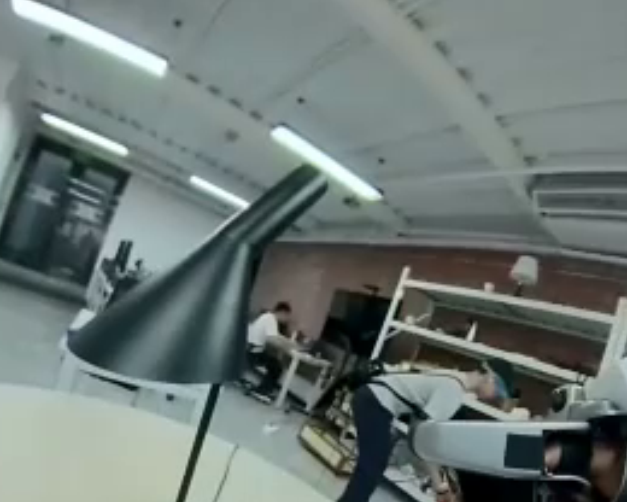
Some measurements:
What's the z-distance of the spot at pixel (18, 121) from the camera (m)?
approximately 3.853 meters
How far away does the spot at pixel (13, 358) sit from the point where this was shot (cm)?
approximately 211.8 centimeters
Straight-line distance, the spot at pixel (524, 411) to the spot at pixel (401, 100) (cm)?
approximately 231.7 centimeters
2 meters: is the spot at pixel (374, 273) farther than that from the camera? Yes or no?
yes
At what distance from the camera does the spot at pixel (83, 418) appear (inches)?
approximately 22.3 inches
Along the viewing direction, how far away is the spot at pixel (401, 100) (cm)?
approximately 258.1 centimeters
